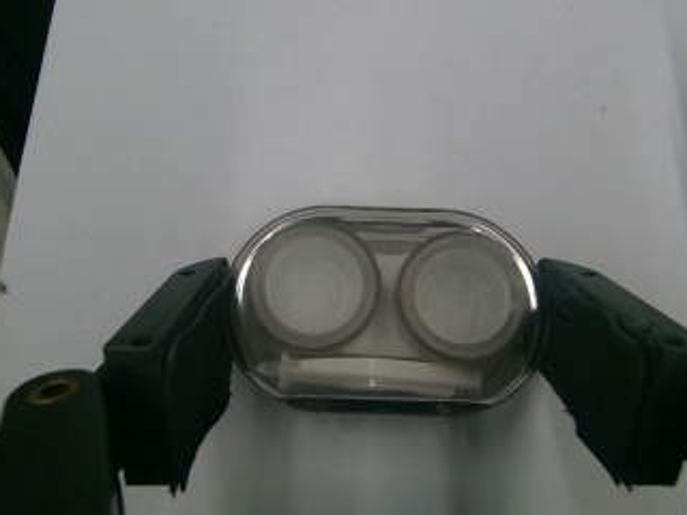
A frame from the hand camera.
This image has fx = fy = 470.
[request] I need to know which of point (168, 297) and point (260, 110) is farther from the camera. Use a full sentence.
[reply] Seen from the camera, of point (168, 297) and point (260, 110) the further one is point (260, 110).
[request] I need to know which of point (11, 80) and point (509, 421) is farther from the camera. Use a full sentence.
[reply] Seen from the camera, of point (11, 80) and point (509, 421) the further one is point (11, 80).
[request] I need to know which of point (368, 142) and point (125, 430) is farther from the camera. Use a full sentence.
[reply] Seen from the camera, of point (368, 142) and point (125, 430) the further one is point (368, 142).
